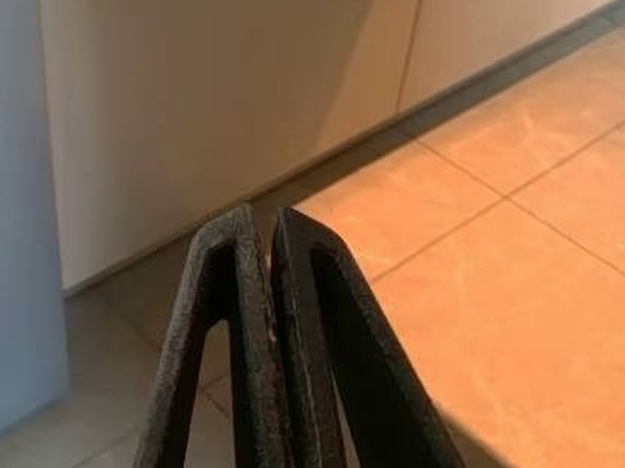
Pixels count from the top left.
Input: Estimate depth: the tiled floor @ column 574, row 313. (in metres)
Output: 1.32
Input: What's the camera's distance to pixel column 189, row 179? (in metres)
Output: 1.17
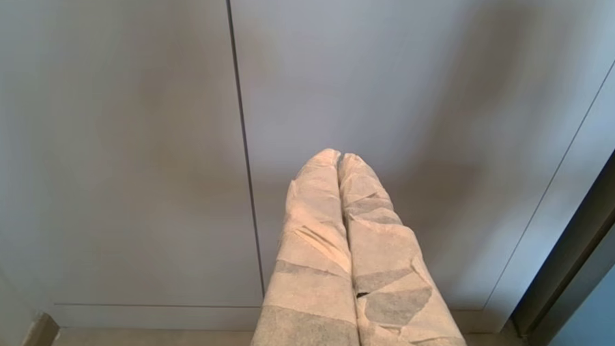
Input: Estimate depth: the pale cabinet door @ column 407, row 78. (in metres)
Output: 0.55
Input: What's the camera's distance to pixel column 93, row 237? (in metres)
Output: 0.74
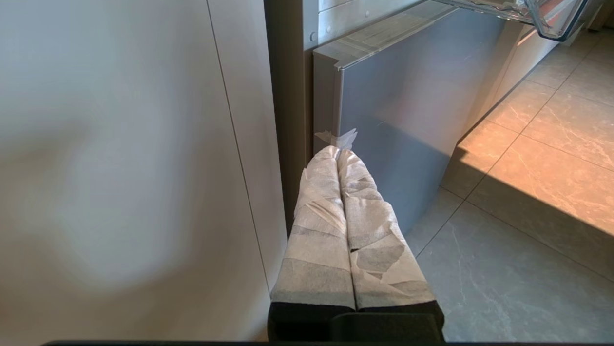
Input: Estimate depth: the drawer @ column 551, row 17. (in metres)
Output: 0.27
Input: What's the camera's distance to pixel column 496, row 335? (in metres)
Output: 0.88
